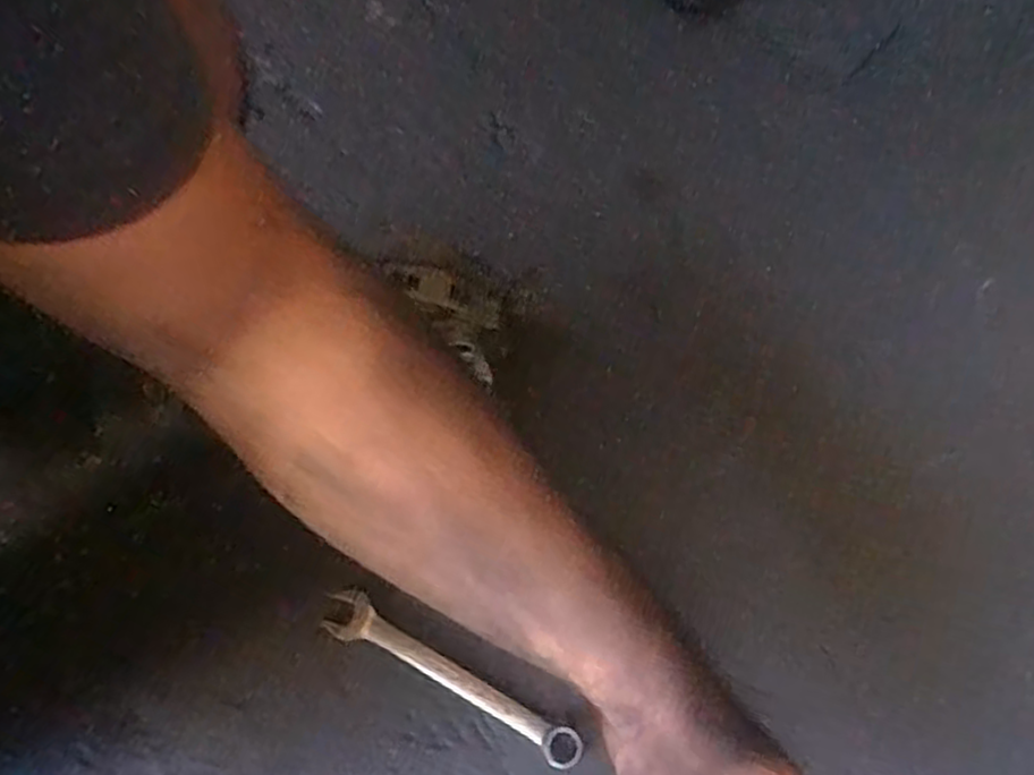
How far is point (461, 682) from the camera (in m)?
0.559
